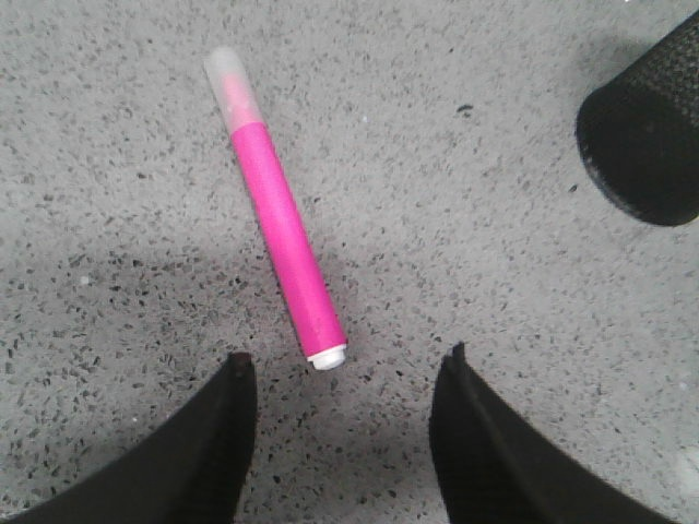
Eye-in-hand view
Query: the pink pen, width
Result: 0.015 m
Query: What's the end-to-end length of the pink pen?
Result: 0.135 m
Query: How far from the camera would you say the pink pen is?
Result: 0.193 m
